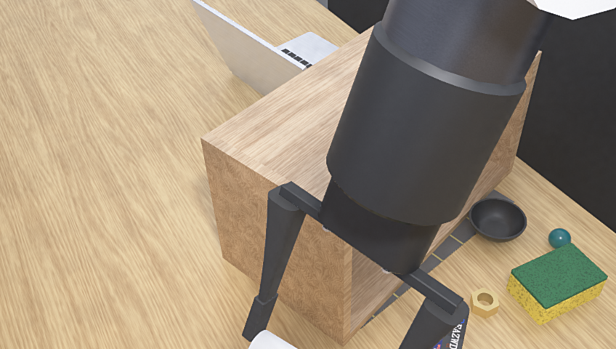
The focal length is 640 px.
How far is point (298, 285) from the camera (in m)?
0.782
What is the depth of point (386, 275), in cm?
85.1
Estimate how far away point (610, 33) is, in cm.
116.1
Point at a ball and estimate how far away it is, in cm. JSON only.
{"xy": [558, 238], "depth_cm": 87.2}
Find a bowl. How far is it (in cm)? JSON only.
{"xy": [497, 219], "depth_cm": 92.9}
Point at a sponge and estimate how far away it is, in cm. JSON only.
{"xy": [556, 283], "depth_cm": 80.0}
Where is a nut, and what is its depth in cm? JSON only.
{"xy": [486, 297], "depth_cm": 82.7}
